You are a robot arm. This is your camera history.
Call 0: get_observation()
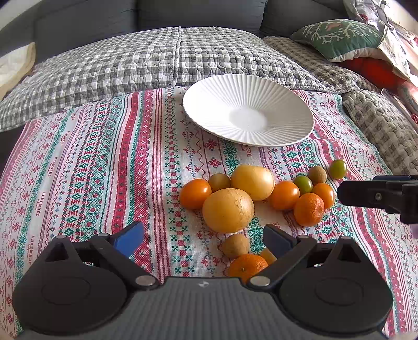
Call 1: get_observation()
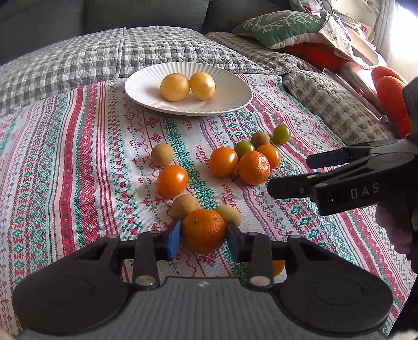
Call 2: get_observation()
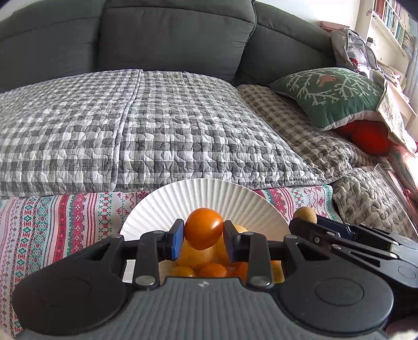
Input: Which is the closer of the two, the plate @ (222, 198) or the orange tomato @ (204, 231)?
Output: the orange tomato
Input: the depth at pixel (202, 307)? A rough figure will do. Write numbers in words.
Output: five centimetres
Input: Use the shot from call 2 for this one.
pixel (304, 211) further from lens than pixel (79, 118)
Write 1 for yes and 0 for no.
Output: 0
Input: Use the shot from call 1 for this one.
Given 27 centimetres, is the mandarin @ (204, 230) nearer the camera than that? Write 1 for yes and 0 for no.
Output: 1
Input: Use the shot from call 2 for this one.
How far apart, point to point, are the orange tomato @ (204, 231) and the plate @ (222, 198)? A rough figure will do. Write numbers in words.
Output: thirteen centimetres
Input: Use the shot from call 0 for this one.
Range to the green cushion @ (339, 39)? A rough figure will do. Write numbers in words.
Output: thirty-seven centimetres
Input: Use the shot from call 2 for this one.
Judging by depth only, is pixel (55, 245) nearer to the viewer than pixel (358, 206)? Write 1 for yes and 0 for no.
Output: 1
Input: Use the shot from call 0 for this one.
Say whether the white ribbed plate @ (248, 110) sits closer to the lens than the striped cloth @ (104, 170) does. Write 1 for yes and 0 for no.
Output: 0
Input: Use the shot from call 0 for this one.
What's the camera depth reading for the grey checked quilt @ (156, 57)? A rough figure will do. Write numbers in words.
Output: thirty-six centimetres
